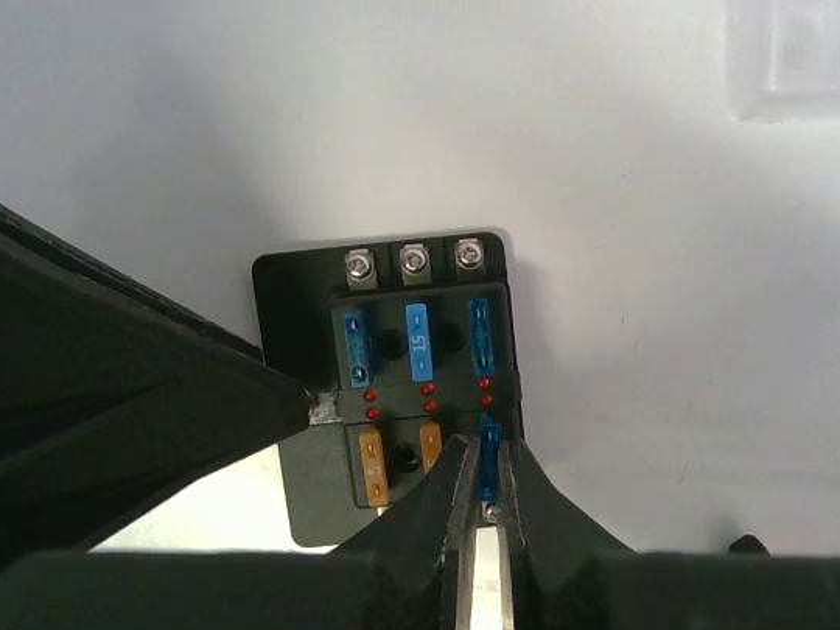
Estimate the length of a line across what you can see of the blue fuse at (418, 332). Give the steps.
True size ~ 2.0 cm
Edge pixels: (415, 303), (423, 380)
Size in the image = sqrt((423 - 415)**2 + (380 - 303)**2) = 77 px
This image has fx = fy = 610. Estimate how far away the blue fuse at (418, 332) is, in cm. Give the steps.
Depth = focal length * true size / size in the image = 610 * 2.0 / 77 = 15.8 cm
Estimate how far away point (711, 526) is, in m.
0.19
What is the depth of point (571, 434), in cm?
18.5
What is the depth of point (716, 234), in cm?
18.0
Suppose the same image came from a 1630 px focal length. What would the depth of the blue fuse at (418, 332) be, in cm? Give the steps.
Depth = focal length * true size / size in the image = 1630 * 2.0 / 77 = 42.3 cm
